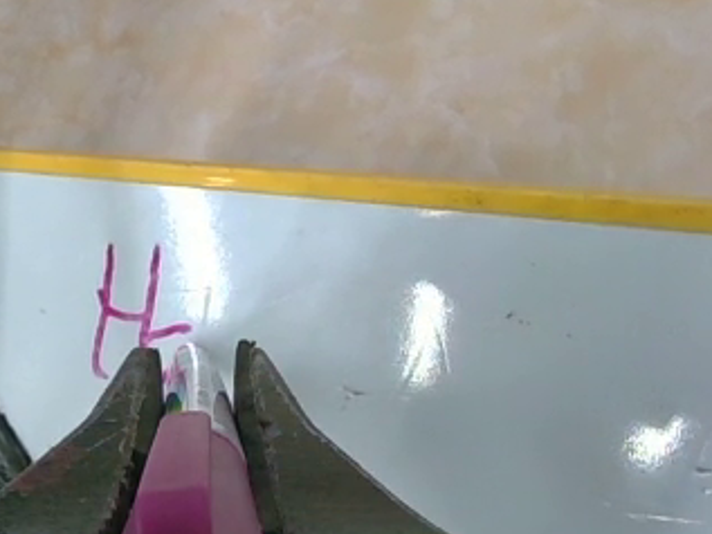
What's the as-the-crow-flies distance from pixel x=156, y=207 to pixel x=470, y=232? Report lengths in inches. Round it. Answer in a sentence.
The segment joining pixel x=156, y=207 and pixel x=470, y=232 has a length of 3 in.

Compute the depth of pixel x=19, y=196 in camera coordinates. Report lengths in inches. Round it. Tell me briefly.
The depth of pixel x=19, y=196 is 9 in.

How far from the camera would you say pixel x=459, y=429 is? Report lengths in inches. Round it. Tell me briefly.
The picture puts pixel x=459, y=429 at a depth of 8 in.

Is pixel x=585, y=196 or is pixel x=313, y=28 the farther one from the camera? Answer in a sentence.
Of the pair pixel x=585, y=196 and pixel x=313, y=28, the one farther out is pixel x=313, y=28.

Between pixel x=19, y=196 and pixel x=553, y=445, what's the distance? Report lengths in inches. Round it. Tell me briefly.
As the crow flies, pixel x=19, y=196 to pixel x=553, y=445 is 6 in.

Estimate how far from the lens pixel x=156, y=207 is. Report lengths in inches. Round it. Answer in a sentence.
The estimated depth of pixel x=156, y=207 from the camera is 8 in.

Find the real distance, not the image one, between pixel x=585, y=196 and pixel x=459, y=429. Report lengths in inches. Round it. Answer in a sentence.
The actual distance between pixel x=585, y=196 and pixel x=459, y=429 is close to 2 in.

